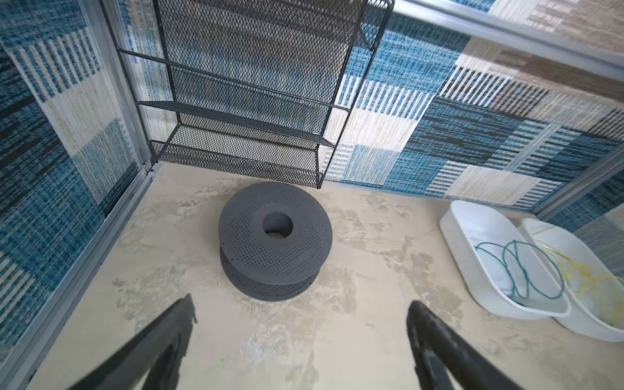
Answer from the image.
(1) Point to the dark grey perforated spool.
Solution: [246, 236]
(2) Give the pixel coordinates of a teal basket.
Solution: Not found
